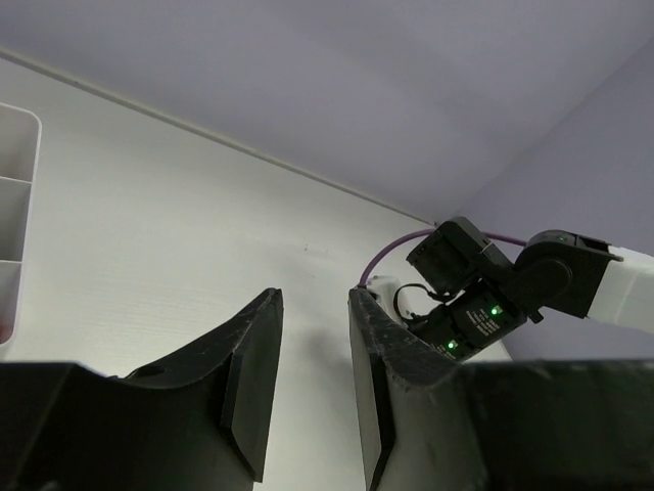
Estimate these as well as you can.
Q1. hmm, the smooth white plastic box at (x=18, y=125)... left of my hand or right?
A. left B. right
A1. A. left

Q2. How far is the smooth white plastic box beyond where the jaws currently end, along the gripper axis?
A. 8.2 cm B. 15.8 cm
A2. B. 15.8 cm

